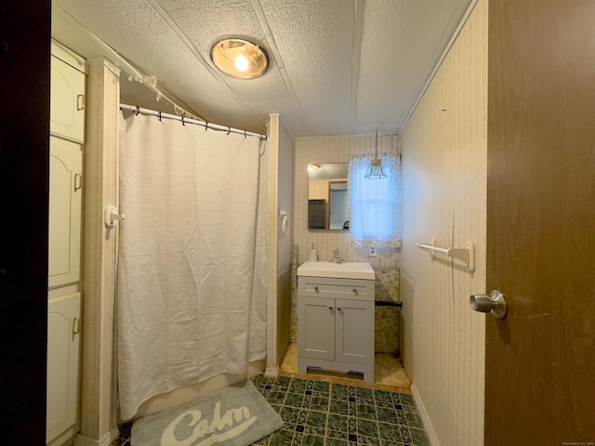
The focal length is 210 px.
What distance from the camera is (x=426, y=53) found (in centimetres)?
108

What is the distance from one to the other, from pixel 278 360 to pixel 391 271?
1303 millimetres

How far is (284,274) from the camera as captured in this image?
197 centimetres

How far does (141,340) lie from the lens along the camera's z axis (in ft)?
4.17

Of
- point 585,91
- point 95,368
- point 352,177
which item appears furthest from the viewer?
point 352,177

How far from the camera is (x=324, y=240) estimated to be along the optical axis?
220 centimetres

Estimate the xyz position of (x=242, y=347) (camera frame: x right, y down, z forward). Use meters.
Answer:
(-0.42, 0.94, 1.62)

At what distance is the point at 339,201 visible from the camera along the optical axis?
7.12 ft

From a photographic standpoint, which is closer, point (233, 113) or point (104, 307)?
point (104, 307)

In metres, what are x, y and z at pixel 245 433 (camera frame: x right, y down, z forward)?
(-0.30, 1.23, 1.24)

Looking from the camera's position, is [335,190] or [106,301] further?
[335,190]

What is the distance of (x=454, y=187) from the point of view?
1004 mm

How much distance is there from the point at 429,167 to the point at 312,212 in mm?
1128

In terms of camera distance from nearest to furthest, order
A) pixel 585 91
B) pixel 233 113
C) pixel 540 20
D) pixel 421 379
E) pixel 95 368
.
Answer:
pixel 585 91
pixel 540 20
pixel 95 368
pixel 421 379
pixel 233 113

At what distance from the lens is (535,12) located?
44 cm

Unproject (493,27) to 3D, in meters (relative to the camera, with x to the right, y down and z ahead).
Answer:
(0.53, -0.53, 0.58)

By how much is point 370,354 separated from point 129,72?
245 centimetres

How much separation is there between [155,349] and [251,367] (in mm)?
740

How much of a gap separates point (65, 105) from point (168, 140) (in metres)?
0.46

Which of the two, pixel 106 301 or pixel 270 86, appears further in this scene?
pixel 270 86

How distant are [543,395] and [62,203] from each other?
5.70 feet

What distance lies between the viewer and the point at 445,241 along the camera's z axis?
109 centimetres

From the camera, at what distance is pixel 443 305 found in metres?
1.10
